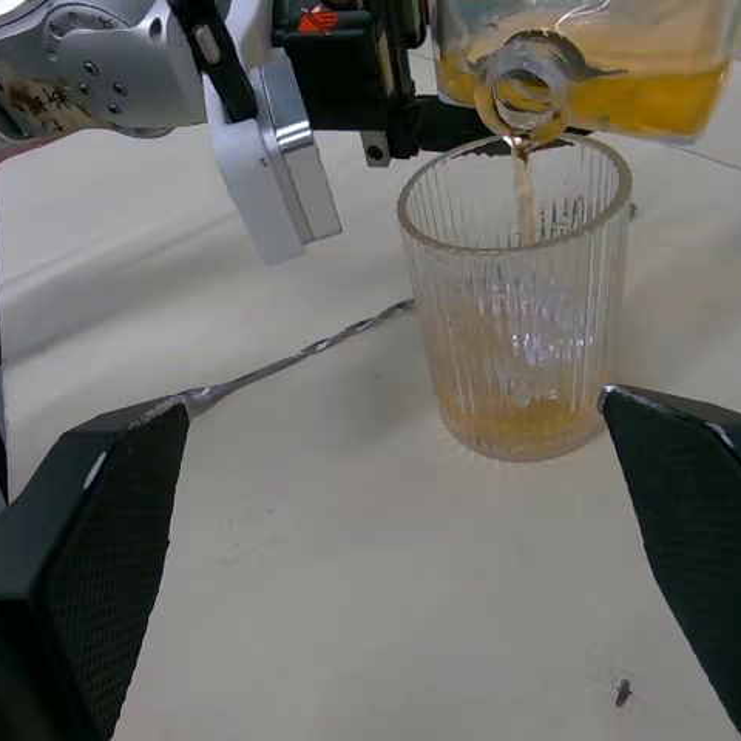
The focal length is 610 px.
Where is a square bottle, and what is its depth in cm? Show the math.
Position in the image: (584, 54)
Edges: (437, 71), (729, 71)
Span in pixels = 729 - 437 = 292 px
Actual span ≈ 8.5 cm
Distance = focal length × actual span / span in pixels = 610 × 8.5 / 292 = 17.8 cm
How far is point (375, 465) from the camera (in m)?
0.237
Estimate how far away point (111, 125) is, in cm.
25.8
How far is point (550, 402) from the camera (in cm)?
20.8
